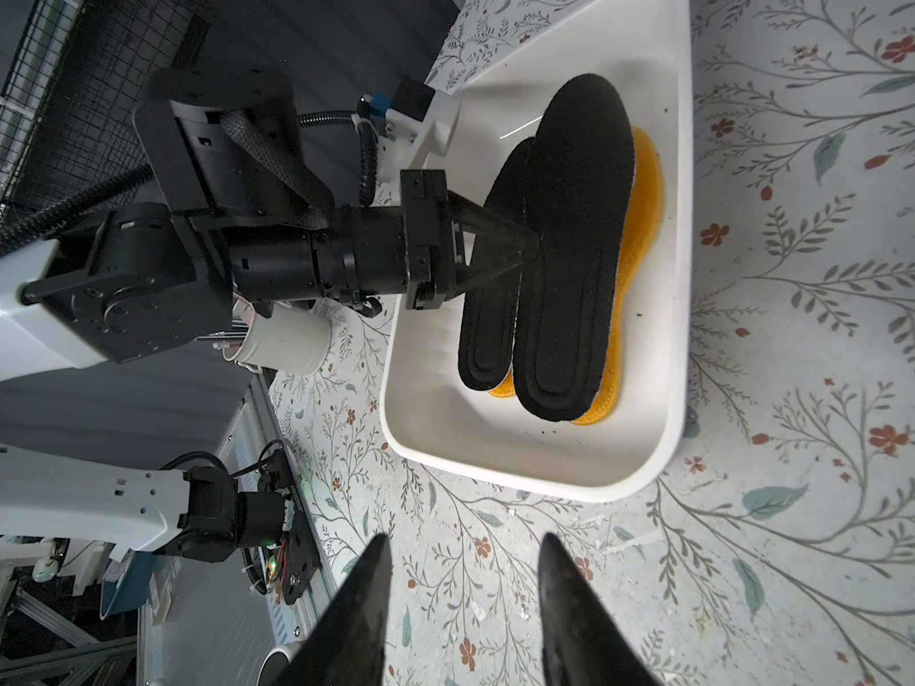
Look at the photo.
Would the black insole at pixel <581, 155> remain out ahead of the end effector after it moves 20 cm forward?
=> yes
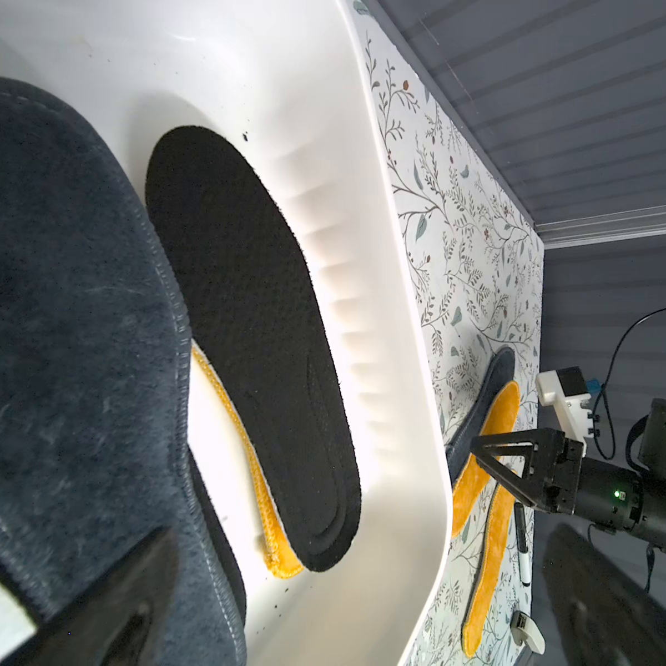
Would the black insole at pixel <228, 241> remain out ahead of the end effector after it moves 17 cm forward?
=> no
